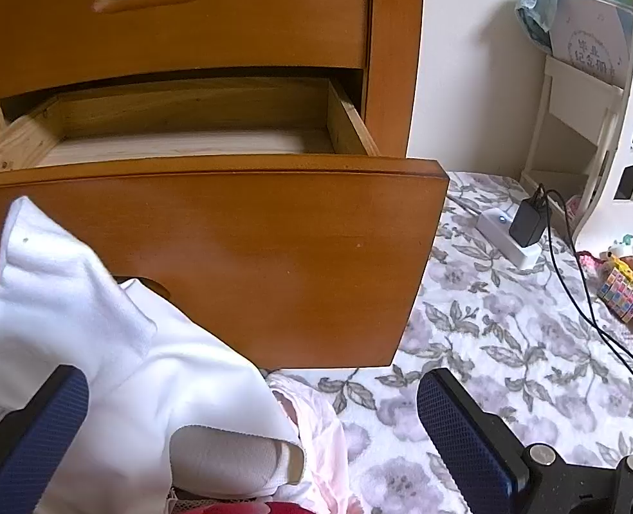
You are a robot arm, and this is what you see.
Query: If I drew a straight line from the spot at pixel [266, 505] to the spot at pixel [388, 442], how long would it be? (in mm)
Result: 227 mm
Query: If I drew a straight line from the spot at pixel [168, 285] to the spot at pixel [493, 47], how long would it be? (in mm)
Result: 763 mm
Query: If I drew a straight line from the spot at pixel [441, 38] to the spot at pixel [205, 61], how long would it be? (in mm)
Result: 526 mm
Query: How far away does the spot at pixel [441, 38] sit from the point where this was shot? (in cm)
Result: 63.8 cm
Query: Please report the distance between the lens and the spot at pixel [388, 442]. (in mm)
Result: 350 mm
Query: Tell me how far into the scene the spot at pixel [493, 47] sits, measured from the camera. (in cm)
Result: 65.5 cm
